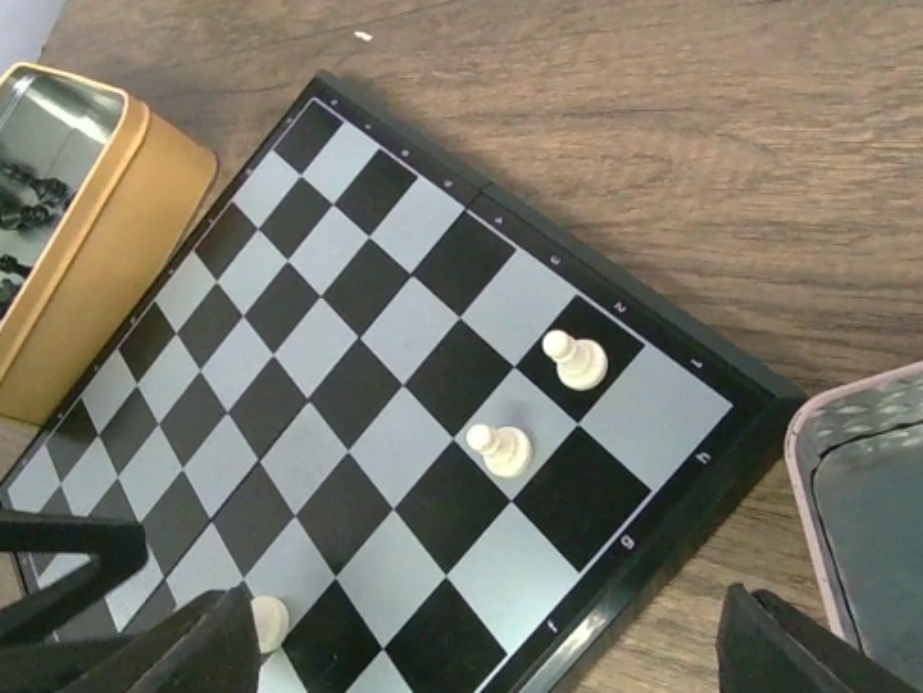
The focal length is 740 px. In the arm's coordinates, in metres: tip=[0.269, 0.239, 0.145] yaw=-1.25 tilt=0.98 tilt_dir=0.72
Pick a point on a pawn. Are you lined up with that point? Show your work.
Pawn: pixel (580, 359)
Going straight down, the gripper lands at: (723, 673)
Error right in the picture ≈ -0.025 m
Error up in the picture ≈ 0.087 m
Picture right, in the arm's axes = (cos(yaw), sin(yaw)) = (cos(-1.25), sin(-1.25)) = (0.315, -0.949)
Picture up, in the arm's axes = (-sin(yaw), cos(yaw)) = (0.949, 0.315)
Move = error right × picture right + error up × picture up = -0.025 × (0.315, -0.949) + 0.087 × (0.949, 0.315) = (0.075, 0.051) m
Goal = tip + move = (0.269, 0.239) + (0.075, 0.051) = (0.344, 0.290) m
Length of the move = √(0.075² + 0.051²) = 0.091 m
Lined up (within 0.02 m)? 0.091 ≥ 0.02, so no
